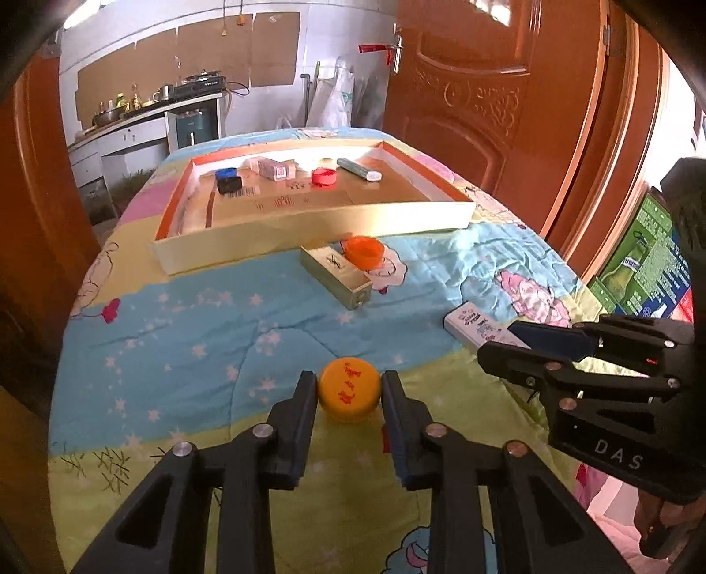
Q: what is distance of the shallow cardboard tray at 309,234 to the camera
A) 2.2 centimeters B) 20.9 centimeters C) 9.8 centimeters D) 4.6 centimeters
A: B)
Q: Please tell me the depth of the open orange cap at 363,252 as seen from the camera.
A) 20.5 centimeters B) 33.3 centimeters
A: A)
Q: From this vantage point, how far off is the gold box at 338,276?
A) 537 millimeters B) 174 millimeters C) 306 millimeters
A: B)
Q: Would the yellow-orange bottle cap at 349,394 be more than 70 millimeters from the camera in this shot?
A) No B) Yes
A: B)
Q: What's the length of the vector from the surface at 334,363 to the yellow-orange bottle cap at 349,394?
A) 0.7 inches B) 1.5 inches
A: A)
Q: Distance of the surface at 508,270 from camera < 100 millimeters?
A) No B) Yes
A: A)
